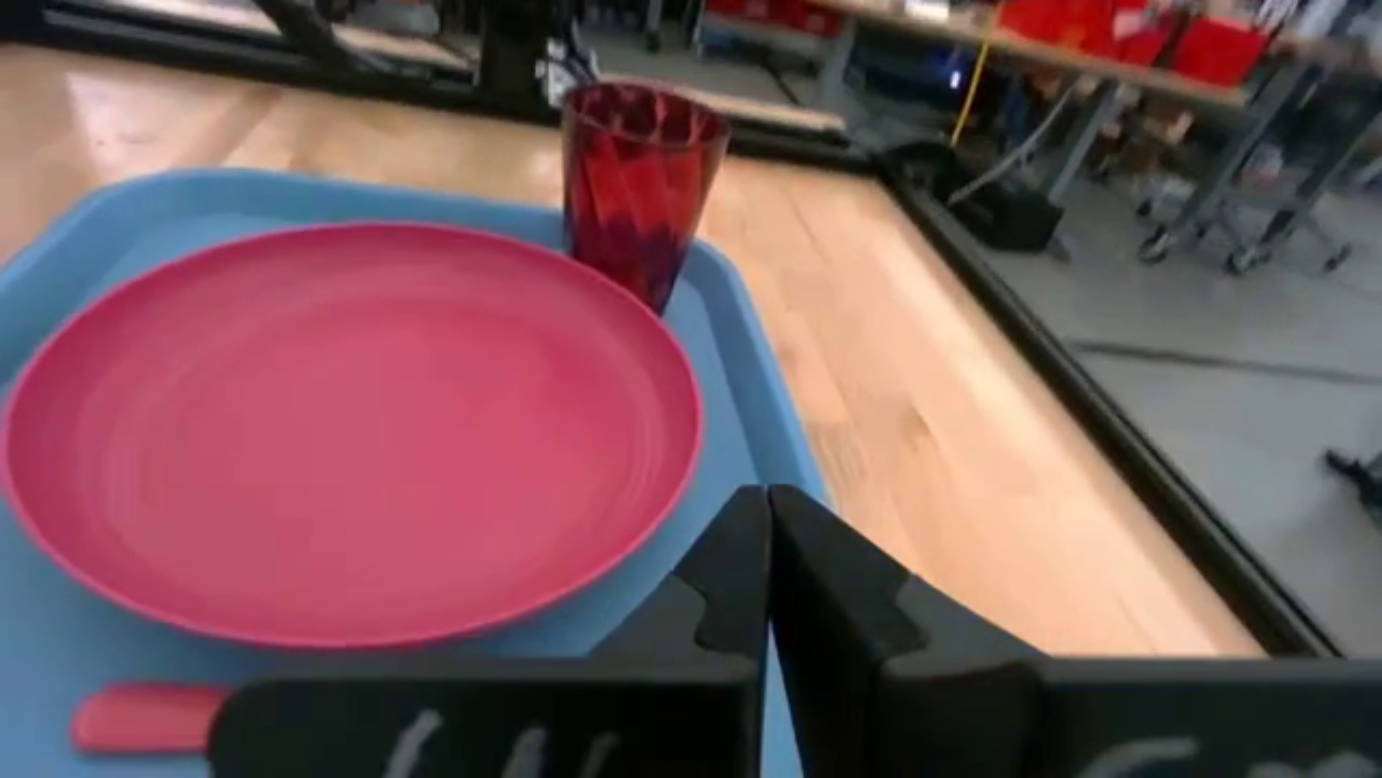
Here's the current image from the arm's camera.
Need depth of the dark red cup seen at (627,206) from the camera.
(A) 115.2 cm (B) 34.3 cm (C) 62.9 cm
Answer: (B) 34.3 cm
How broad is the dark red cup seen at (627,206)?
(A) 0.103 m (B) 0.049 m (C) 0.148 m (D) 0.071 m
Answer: (D) 0.071 m
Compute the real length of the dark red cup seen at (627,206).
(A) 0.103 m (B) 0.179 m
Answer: (A) 0.103 m
